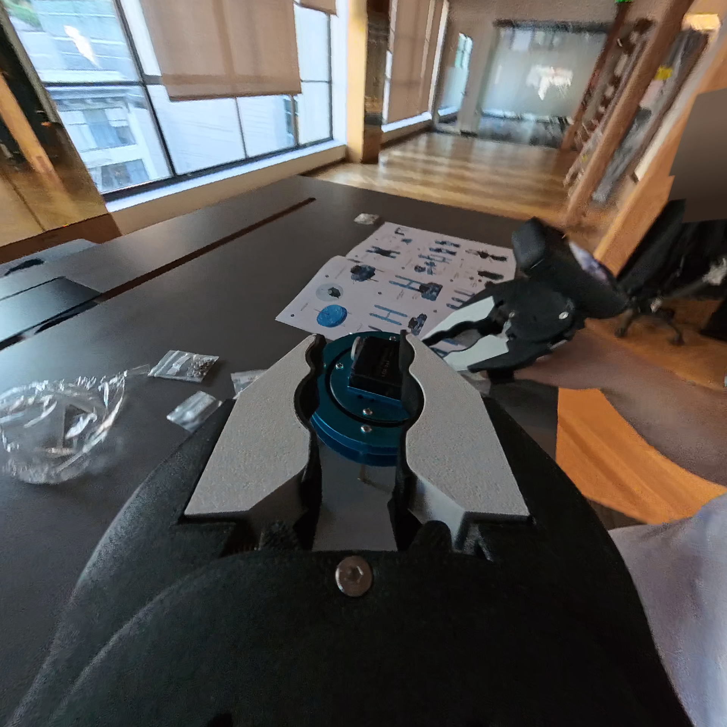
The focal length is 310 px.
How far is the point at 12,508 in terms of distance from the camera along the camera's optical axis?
0.752 feet

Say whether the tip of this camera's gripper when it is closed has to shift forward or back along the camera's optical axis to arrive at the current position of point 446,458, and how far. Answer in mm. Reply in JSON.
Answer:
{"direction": "back", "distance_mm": 78}

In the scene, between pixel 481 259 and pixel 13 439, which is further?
pixel 481 259

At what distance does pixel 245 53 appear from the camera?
356.6 centimetres

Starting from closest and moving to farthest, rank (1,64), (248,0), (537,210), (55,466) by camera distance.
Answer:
1. (55,466)
2. (1,64)
3. (248,0)
4. (537,210)

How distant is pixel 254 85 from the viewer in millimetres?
3796

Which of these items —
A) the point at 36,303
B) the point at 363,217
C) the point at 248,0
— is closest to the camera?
the point at 36,303

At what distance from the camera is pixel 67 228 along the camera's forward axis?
2308mm

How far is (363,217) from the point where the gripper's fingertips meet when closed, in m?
0.63

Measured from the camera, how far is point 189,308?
0.42 metres

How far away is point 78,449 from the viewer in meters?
0.26

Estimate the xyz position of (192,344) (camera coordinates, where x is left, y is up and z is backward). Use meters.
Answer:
(0.208, 0.023, -0.370)

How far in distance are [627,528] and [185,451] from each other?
1.248 ft

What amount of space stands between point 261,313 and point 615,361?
16.16 inches

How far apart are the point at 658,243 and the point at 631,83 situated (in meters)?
2.56

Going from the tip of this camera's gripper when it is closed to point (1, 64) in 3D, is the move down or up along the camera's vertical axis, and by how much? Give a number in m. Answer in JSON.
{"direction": "up", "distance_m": 1.791}

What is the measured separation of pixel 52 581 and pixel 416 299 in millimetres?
437

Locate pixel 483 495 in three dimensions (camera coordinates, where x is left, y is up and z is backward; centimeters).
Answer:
(-2.6, -2.9, -6.6)

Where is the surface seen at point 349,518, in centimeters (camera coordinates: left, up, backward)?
(1.1, -12.1, -23.8)

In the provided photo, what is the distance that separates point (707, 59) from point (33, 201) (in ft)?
26.31

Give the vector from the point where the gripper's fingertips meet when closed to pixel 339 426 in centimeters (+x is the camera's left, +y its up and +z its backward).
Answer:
(1.6, -5.8, -5.8)

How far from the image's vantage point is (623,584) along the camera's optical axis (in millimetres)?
52

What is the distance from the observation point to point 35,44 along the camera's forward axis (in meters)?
2.33

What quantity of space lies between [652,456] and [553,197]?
485.3 centimetres

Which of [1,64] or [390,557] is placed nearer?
[390,557]

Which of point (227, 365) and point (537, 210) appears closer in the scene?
point (227, 365)

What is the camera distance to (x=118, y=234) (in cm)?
263.3
